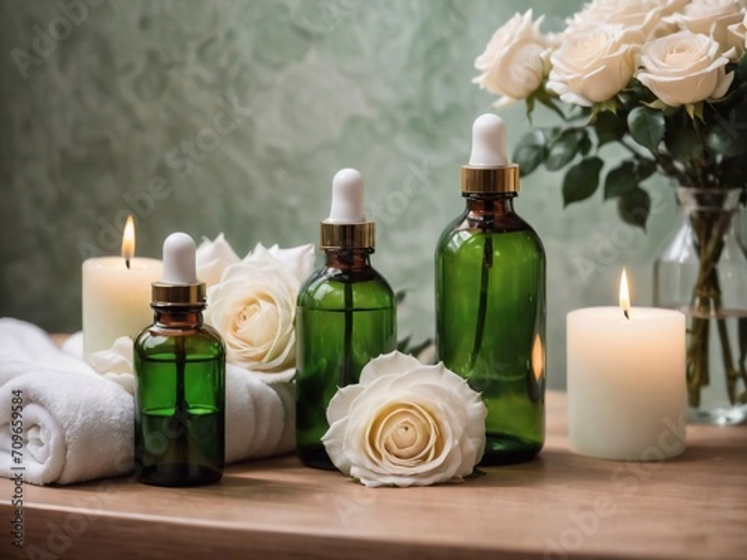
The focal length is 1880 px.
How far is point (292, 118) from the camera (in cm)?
117.8
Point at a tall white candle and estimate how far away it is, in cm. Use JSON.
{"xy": [626, 383], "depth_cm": 92.3}
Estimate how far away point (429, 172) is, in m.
1.15
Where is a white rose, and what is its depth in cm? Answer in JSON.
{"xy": [405, 424], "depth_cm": 87.4}
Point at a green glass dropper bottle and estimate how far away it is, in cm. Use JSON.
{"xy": [496, 299], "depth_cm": 91.6}
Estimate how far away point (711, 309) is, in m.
1.00
